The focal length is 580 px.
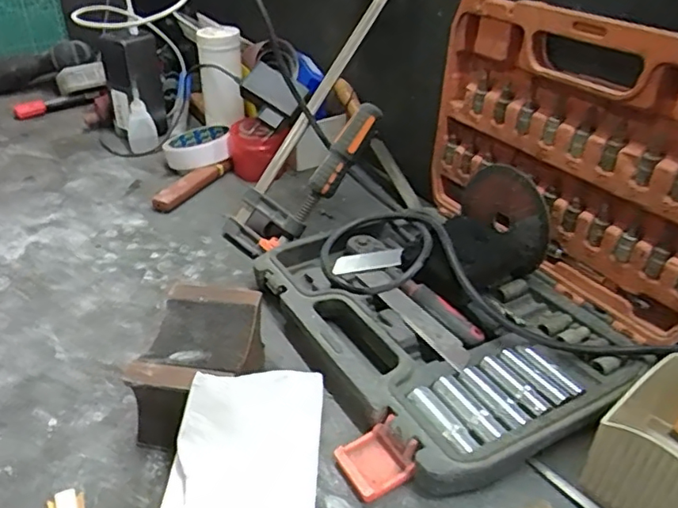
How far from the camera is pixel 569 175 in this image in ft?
1.403

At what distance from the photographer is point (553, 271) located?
1.513 feet

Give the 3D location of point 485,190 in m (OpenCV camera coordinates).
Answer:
(0.115, -0.051, 0.472)

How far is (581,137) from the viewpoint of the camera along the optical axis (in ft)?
1.328

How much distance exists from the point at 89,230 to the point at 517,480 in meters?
0.437

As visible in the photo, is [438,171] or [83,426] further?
[438,171]

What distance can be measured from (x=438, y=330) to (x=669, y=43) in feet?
0.727

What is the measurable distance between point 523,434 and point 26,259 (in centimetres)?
44.4

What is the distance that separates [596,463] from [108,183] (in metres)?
0.548

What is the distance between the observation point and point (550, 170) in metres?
0.454

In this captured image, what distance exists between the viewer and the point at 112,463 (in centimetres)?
34.7

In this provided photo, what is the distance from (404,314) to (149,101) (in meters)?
0.455

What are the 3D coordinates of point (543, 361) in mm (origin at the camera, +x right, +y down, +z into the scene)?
(134, 71, 396)

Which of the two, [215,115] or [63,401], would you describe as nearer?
[63,401]

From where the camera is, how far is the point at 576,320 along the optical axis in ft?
1.421

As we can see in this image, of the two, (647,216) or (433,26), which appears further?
(433,26)

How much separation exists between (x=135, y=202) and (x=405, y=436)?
40.3cm

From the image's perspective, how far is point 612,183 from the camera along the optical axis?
1.310 feet

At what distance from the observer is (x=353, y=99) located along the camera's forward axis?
25.95 inches

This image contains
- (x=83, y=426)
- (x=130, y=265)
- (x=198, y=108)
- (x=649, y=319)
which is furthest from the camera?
(x=198, y=108)

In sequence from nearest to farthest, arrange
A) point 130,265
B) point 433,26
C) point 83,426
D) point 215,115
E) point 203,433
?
point 203,433 → point 83,426 → point 130,265 → point 433,26 → point 215,115

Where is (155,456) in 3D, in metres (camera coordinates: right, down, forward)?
(-0.113, 0.125, 0.351)

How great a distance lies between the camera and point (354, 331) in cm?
42.9
